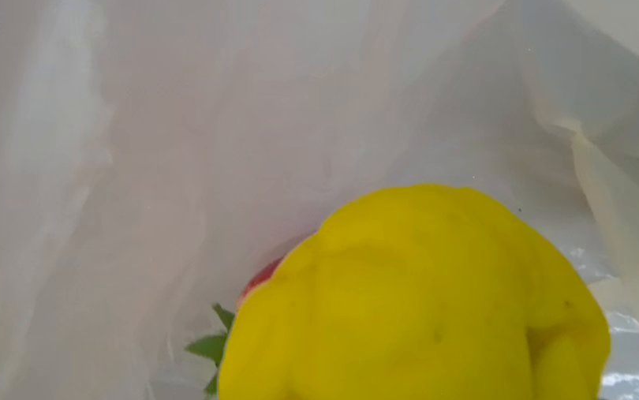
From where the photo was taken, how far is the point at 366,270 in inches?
2.98

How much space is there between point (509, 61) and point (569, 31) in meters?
0.024

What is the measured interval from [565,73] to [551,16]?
0.020 metres

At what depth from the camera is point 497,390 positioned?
0.229 feet

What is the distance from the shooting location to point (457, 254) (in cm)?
7.6

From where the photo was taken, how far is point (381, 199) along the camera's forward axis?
0.276ft

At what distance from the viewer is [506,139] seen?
0.608 feet

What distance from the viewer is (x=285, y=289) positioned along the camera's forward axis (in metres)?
0.085

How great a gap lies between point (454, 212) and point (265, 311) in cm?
3.2

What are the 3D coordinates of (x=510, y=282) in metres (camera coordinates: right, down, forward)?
(0.028, 0.011, 0.076)

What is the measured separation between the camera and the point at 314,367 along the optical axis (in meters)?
0.074

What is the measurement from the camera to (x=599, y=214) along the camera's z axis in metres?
0.163

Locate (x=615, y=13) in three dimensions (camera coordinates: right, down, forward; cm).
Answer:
(9.7, -5.7, 15.4)

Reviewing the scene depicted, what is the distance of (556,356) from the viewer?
0.080 metres

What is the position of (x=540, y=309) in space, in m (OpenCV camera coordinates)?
(0.035, 0.016, 0.081)
